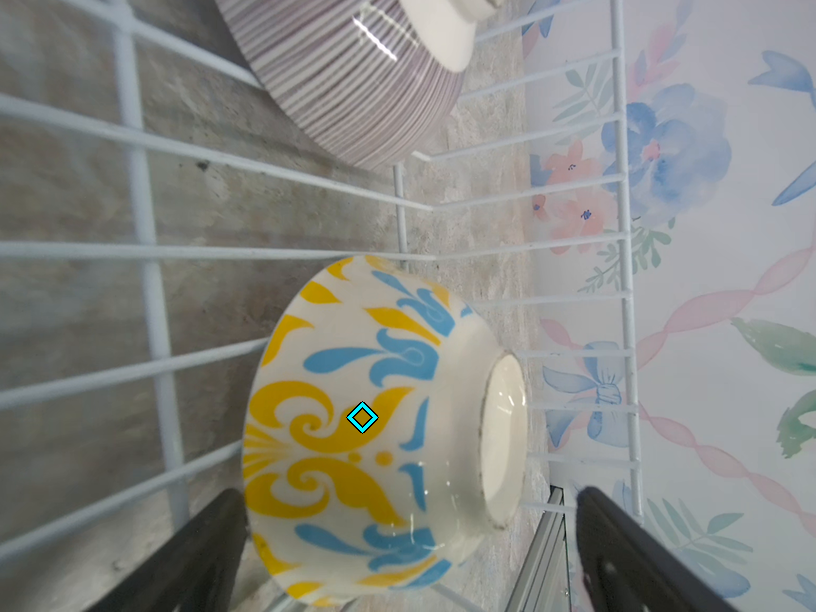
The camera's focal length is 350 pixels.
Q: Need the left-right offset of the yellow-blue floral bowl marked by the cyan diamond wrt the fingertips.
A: left: 1.2cm
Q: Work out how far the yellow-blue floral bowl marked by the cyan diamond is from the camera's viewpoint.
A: approx. 9.4cm
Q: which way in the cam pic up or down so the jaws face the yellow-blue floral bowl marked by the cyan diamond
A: up
